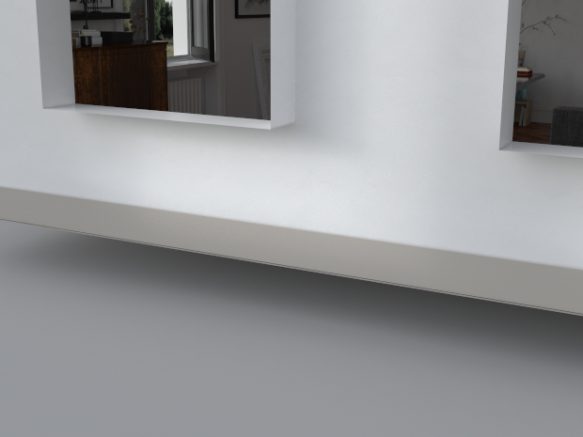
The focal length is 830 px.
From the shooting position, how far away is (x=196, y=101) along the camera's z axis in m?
8.91

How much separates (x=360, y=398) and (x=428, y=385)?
0.40 metres

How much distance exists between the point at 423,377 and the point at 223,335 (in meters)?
1.27

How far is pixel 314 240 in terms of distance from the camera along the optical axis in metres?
5.00

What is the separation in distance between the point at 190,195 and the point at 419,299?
171 cm

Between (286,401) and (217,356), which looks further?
(217,356)

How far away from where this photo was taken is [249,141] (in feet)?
16.6

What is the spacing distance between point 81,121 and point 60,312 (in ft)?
4.13

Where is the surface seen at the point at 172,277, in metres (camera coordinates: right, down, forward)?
(-0.86, 0.43, 6.10)

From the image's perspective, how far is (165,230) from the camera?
549 centimetres

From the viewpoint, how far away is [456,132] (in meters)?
4.44

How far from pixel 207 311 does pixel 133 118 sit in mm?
1333

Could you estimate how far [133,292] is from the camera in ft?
19.0

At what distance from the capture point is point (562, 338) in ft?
16.5

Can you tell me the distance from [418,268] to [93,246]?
313 cm

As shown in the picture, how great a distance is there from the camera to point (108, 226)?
18.7 feet

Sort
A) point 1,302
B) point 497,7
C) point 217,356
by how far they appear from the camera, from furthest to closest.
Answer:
point 1,302, point 217,356, point 497,7

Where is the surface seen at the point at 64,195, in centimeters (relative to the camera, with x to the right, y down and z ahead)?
(-156, -16, 582)

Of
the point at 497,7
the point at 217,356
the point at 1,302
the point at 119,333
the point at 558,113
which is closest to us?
the point at 497,7

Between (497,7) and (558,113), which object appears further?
(558,113)

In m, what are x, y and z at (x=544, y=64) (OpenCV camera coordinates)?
(3.32, -2.02, 10.74)

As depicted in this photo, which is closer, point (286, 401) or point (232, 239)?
point (286, 401)

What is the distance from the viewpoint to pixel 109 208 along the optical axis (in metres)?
5.67
